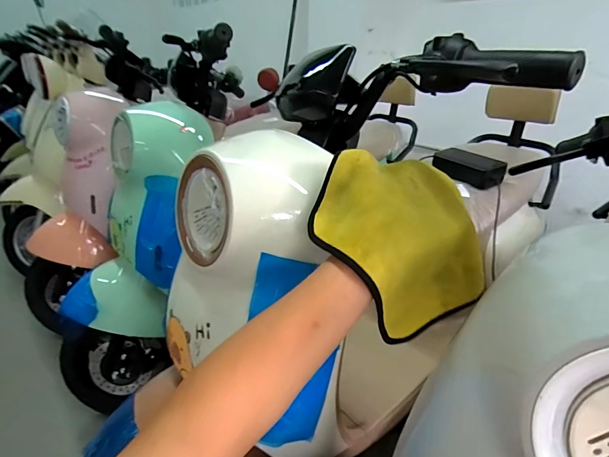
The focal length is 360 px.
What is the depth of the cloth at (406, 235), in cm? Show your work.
Edges: (340, 152), (455, 312)
True span ≈ 25.3 cm
Span in pixels = √((455 - 340)² + (312 - 152)²) = 197 px
Distance = focal length × true span / span in pixels = 360 × 25.3 / 197 = 46.2 cm
